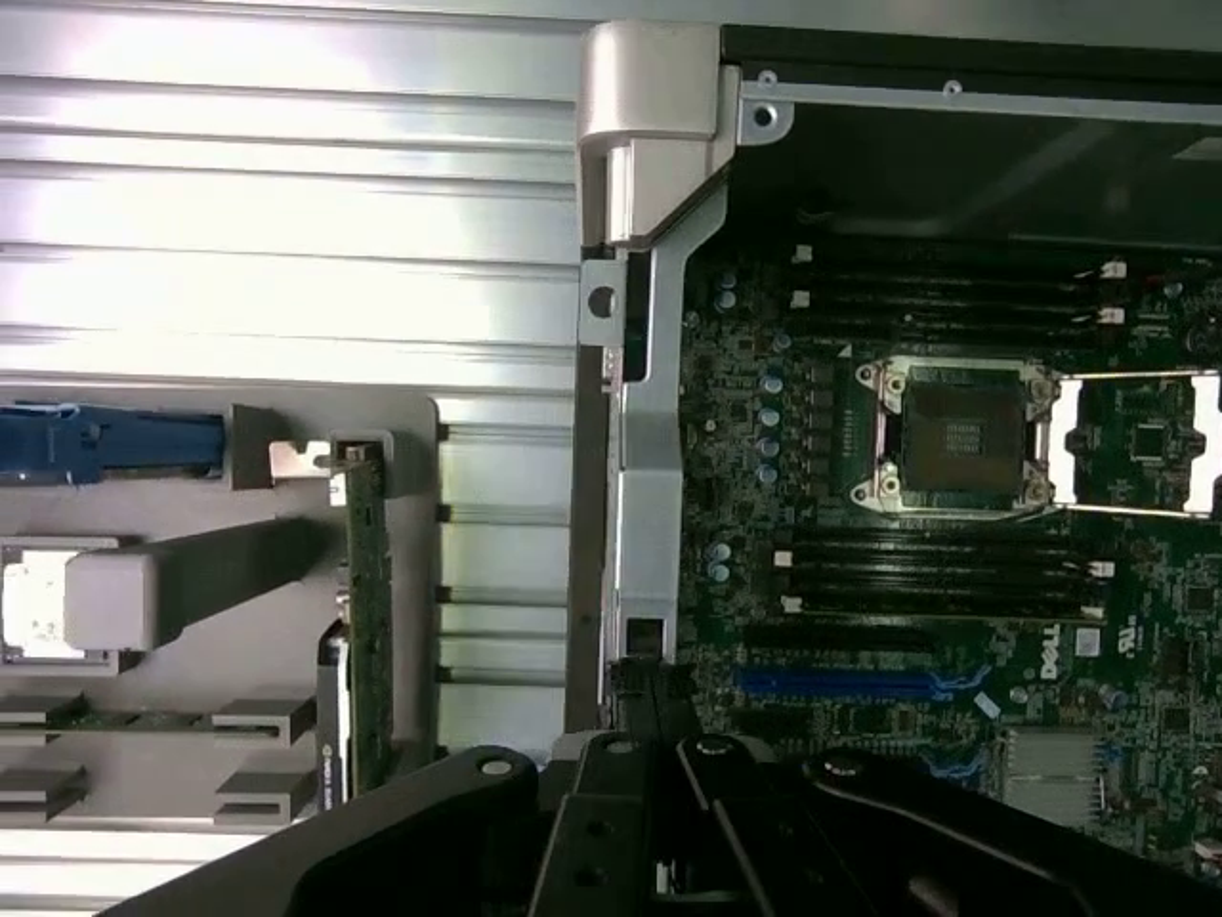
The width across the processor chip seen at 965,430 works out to 58 millimeters.
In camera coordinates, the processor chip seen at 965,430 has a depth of 350 millimeters.
